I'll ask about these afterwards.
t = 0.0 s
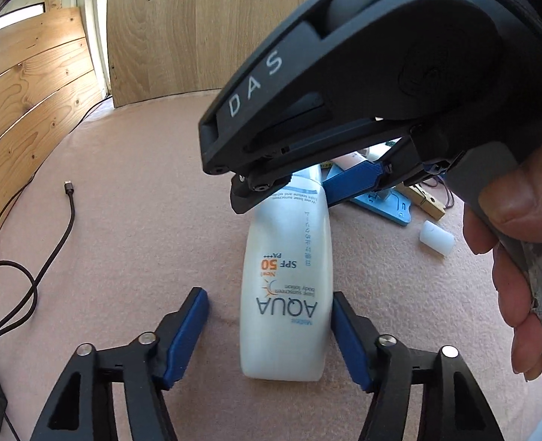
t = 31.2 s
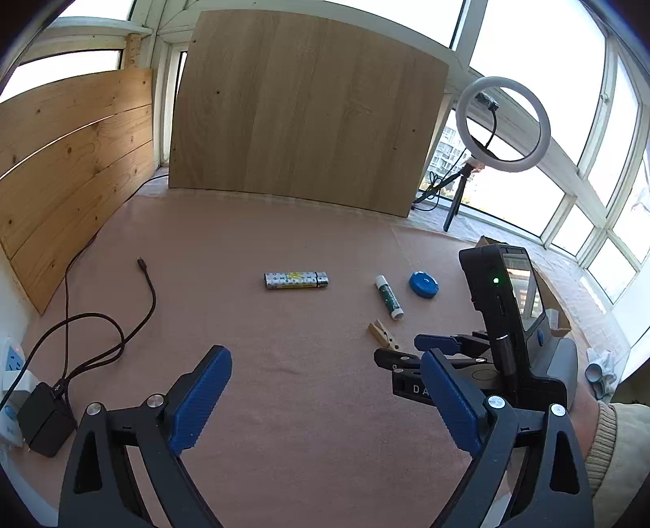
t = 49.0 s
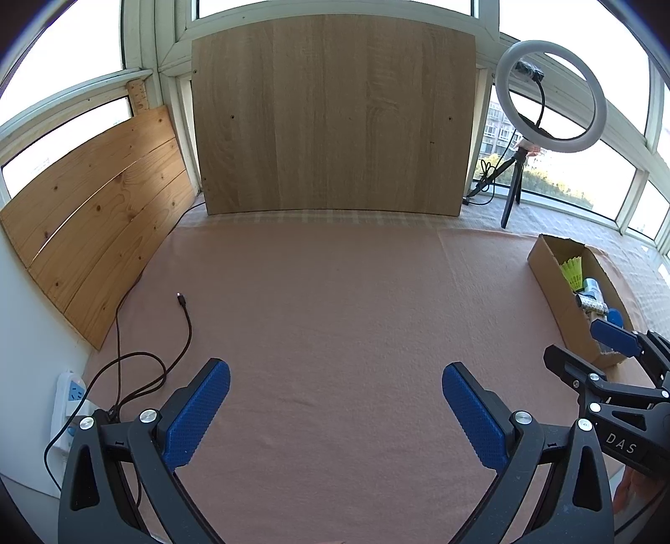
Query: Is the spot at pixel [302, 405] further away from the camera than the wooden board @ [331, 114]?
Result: No.
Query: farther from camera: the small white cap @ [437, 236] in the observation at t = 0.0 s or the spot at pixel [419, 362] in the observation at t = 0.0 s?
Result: small white cap @ [437, 236] in the observation at t = 0.0 s
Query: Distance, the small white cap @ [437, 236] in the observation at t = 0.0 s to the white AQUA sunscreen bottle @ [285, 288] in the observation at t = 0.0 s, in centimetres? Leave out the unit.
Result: 12.9
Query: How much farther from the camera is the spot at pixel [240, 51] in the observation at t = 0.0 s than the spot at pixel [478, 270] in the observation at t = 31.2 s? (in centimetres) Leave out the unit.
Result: 18.4
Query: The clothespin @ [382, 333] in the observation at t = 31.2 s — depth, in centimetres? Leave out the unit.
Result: 28.4
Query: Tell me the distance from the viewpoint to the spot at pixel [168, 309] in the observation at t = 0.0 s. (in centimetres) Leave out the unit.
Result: 11.4
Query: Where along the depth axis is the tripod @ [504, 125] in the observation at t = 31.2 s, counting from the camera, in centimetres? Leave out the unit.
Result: 48.9
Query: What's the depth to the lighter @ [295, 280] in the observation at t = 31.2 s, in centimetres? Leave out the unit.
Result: 31.3
